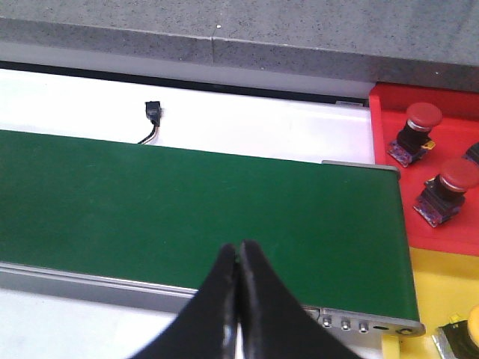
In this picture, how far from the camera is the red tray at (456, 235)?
0.400 m.

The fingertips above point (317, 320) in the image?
Yes.

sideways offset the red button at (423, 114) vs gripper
Right: 0.200 m.

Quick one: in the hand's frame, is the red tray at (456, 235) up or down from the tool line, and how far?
Down: 0.135 m.

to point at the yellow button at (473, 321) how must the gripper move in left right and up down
Right: 0.173 m; down: 0.132 m.

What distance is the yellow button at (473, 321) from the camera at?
0.277 m.

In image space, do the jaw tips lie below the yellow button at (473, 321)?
No.

